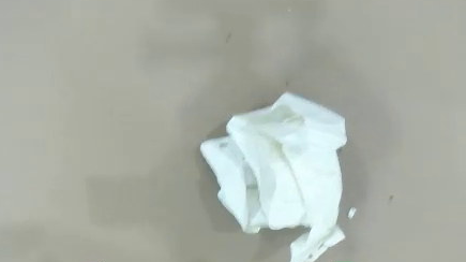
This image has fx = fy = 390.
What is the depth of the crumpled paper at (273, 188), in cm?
19.7
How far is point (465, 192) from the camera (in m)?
0.215
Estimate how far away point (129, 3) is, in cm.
17.3
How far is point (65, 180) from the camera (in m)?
0.202
